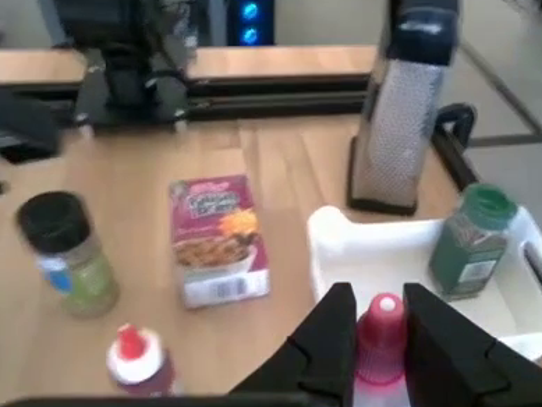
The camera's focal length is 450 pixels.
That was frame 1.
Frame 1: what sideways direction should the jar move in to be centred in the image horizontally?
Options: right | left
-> right
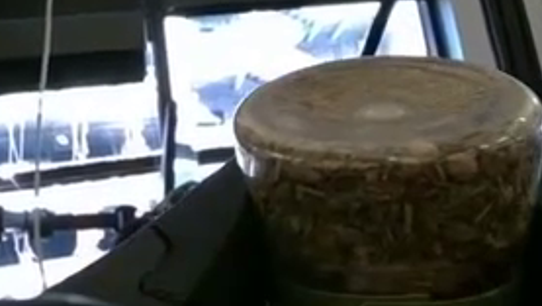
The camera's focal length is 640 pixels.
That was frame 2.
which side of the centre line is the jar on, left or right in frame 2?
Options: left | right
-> right
